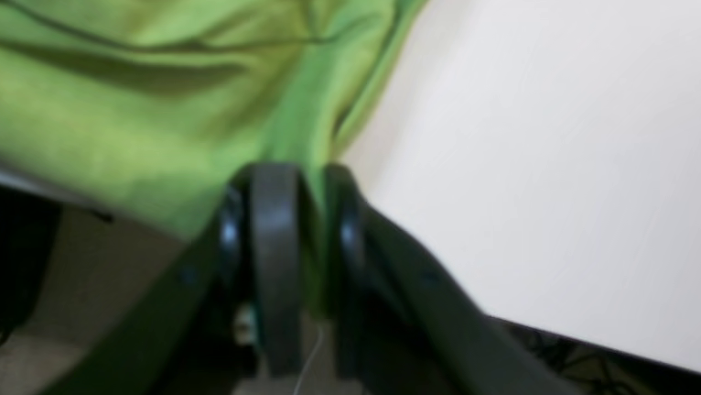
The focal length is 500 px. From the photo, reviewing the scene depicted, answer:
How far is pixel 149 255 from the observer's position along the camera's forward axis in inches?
32.82

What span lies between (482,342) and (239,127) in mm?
88

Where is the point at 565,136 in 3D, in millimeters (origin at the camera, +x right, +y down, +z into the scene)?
(65, -18, 162)

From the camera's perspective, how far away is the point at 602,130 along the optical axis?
16.4cm

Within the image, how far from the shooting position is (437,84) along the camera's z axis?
148 millimetres

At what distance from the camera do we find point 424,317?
7.2cm

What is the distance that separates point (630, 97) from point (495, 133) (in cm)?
4.5

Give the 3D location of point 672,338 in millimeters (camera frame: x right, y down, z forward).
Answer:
(120, 54, 194)

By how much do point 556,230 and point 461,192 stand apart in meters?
0.037

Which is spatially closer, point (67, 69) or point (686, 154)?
point (67, 69)

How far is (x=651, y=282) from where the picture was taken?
0.185 m

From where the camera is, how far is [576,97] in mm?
160

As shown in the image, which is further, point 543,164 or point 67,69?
point 543,164

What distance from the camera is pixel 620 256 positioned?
0.586 ft

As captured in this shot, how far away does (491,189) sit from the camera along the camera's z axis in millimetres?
160

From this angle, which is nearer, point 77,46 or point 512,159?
point 77,46

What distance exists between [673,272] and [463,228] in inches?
3.34

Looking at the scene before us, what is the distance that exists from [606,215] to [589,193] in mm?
11

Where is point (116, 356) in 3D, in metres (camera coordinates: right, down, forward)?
(-0.031, 0.021, 0.062)

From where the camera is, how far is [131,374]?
0.059 meters

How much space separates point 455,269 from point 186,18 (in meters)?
0.107
